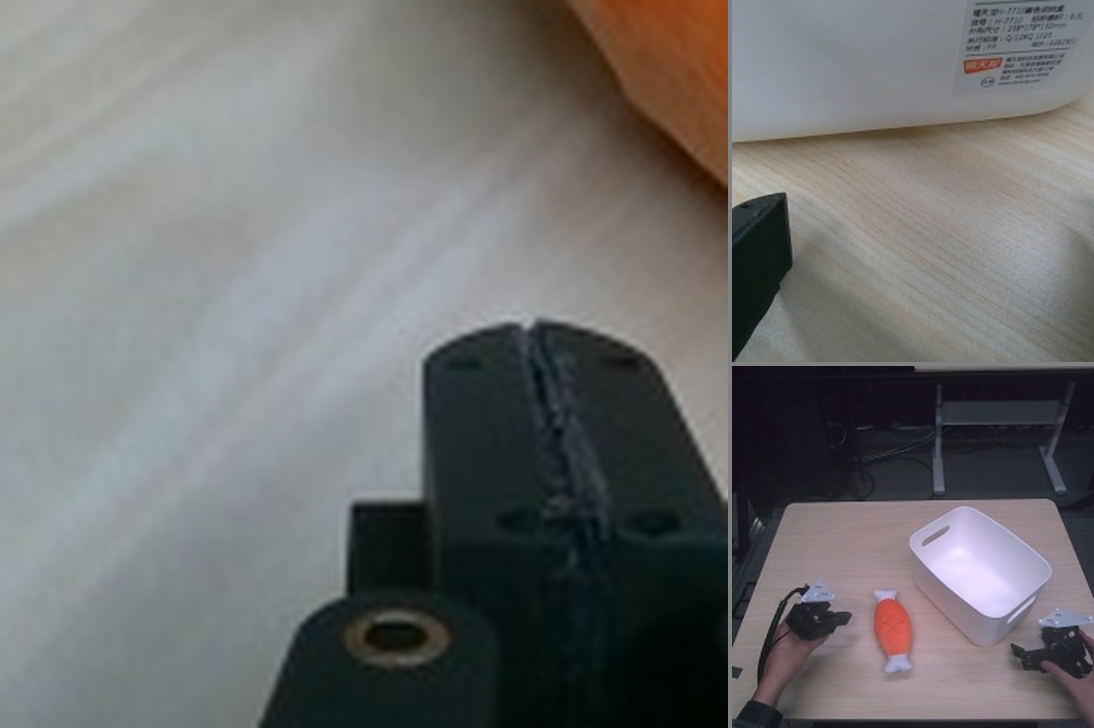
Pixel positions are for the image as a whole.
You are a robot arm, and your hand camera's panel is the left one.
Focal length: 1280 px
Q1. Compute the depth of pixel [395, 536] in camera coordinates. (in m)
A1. 0.091 m.

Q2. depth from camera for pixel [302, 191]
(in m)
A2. 0.169 m.

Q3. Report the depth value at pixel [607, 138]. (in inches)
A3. 6.8 in.

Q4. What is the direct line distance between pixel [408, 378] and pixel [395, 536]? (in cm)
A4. 6.8 cm.

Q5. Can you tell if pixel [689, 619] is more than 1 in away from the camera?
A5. Yes.

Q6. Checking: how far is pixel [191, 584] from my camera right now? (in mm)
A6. 148 mm.

